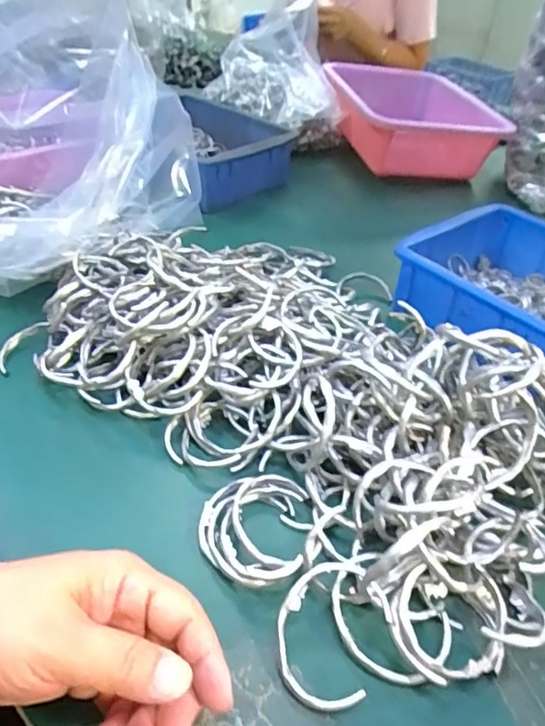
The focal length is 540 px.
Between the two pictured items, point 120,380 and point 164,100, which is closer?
point 120,380

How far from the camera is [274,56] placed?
2.761 feet

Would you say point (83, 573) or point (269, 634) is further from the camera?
point (269, 634)

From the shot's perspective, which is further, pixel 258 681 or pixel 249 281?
pixel 249 281

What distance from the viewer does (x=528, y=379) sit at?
30.5cm

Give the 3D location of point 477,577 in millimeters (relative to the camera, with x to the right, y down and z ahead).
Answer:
(114, 119, 298)

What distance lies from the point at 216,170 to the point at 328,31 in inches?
35.08

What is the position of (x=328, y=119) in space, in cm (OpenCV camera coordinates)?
(8.8, -37.8, 83.1)

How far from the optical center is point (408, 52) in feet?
4.403

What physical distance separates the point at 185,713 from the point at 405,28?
1547 mm

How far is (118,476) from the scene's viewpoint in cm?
38.4

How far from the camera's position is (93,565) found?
23.6 centimetres

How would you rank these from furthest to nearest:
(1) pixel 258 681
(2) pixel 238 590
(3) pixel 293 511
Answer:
(3) pixel 293 511 > (2) pixel 238 590 > (1) pixel 258 681

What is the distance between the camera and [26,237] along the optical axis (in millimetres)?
437

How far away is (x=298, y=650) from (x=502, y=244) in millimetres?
484

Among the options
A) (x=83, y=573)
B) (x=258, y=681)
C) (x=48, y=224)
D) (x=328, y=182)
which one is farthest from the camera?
(x=328, y=182)

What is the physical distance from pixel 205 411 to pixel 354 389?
115 millimetres

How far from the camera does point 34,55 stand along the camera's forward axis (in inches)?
30.47

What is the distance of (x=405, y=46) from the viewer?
131.9 cm

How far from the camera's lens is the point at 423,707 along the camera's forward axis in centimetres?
27.0

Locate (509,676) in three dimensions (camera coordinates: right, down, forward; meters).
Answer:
(0.124, 0.164, 0.280)

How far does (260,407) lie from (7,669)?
0.229 m

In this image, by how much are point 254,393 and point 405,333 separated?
140 millimetres
